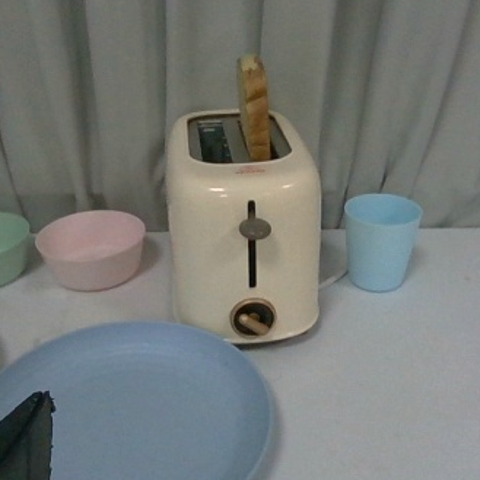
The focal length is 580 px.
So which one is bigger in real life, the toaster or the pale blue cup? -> the toaster
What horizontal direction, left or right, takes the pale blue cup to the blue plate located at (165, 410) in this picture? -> left
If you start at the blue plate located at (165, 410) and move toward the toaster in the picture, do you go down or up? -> up
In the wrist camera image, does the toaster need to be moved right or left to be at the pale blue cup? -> right
